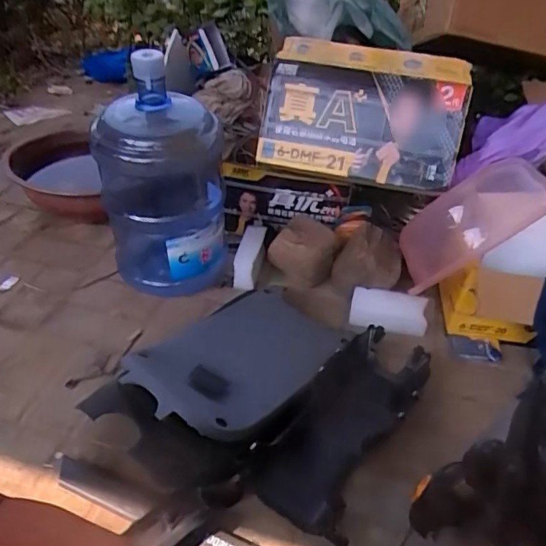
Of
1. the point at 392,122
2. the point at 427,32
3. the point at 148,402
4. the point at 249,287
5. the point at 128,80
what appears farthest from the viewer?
the point at 128,80

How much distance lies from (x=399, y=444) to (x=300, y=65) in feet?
2.364

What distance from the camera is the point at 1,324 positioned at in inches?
41.40

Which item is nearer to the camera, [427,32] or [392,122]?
[392,122]

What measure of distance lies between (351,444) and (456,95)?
25.39 inches

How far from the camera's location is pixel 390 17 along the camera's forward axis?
121.5cm

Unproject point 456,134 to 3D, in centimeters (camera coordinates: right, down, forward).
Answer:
(33.9, -25.7, 97.7)

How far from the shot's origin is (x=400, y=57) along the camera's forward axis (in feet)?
3.240

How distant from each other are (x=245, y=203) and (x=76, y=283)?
431 mm

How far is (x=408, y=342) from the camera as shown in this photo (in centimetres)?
107.7

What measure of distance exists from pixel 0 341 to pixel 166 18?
40.10 inches

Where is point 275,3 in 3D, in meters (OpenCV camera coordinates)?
(0.005, -0.623, 1.234)

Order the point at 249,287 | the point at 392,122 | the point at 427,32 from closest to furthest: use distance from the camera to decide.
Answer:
the point at 392,122, the point at 249,287, the point at 427,32

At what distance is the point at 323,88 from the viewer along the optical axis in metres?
1.058

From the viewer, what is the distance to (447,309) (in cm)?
107.6

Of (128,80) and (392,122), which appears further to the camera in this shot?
(128,80)

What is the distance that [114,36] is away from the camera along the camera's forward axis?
237.9 centimetres

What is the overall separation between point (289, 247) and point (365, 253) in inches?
6.54

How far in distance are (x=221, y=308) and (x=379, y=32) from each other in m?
0.750

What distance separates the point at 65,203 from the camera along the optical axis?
1217mm

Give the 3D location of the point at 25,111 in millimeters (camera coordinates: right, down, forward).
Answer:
(-869, -565, 1896)

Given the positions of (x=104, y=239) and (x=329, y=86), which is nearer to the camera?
(x=329, y=86)

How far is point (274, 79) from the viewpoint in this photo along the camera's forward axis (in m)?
1.071
